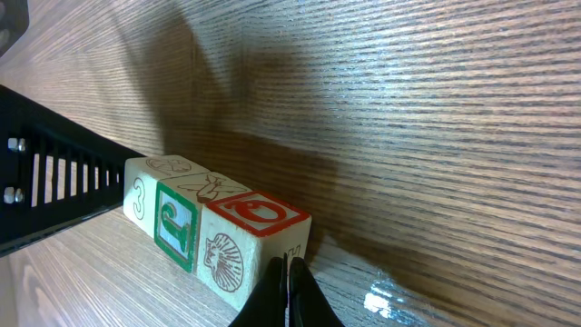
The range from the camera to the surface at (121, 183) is 15.1 centimetres.
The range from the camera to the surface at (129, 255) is 22.1 centimetres.
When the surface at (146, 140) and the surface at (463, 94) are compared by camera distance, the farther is the surface at (146, 140).
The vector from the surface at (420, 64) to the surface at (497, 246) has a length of 5.4 centimetres.
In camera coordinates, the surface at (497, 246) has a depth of 7.8 centimetres.
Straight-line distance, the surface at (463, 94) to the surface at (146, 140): 17.4 centimetres.
